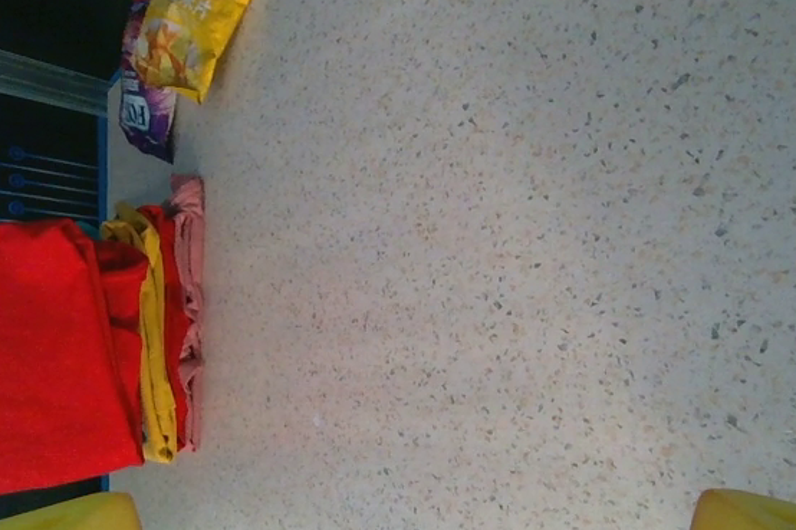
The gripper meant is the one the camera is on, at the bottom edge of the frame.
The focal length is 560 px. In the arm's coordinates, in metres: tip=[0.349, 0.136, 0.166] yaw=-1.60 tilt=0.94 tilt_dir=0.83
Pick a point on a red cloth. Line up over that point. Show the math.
Red cloth: at (40, 302)
Where the gripper would land: (721, 435)
Offset right in the image ≈ -0.419 m
Offset up in the image ≈ 0.075 m
Image right, in the arm's axes = (cos(yaw), sin(yaw)) = (cos(-1.60), sin(-1.60)) = (-0.029, -1.000)
Image up, in the arm's axes = (-sin(yaw), cos(yaw)) = (1.000, -0.029)
Move = offset right × image right + offset up × image up = -0.419 × (-0.029, -1.000) + 0.075 × (1.000, -0.029) = (0.087, 0.417) m
New position = tip + move = (0.349, 0.136) + (0.087, 0.417) = (0.436, 0.553) m
Length of the move = √(0.087² + 0.417²) = 0.426 m
Already lined up (within 0.02 m)? 0.426 ≥ 0.02, so no
